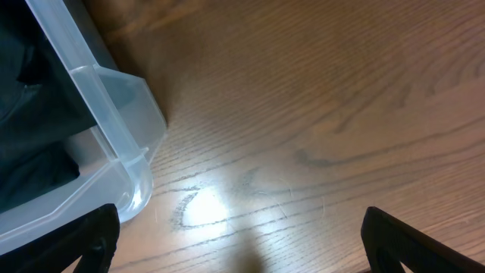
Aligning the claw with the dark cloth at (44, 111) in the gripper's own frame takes 15.8 cm to the left and 0.8 cm up.
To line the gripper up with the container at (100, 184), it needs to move 16.3 cm to the left.
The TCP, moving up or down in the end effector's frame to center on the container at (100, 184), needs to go 9.8 cm down.
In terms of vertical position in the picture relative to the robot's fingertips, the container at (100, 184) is further up.
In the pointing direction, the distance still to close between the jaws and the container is 16.0 cm.
